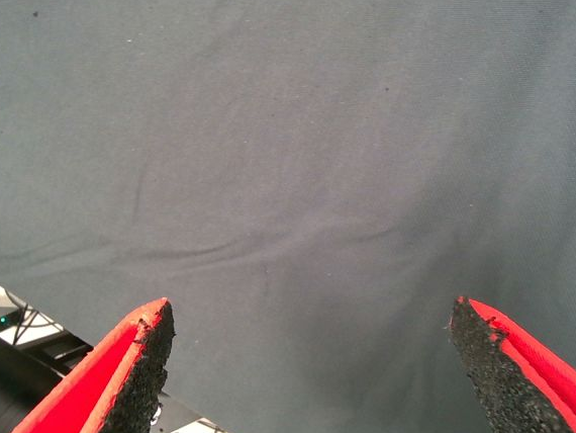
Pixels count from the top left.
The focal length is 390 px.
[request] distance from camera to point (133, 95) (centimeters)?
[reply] Depth: 18.3 cm.
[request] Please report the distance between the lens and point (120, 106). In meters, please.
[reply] About 0.185 m.
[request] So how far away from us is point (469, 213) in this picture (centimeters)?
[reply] Its depth is about 16.4 cm.
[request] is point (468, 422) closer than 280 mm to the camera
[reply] Yes
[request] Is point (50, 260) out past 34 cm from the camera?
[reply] No
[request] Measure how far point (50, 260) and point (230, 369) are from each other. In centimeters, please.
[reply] Roughly 11.4 cm.
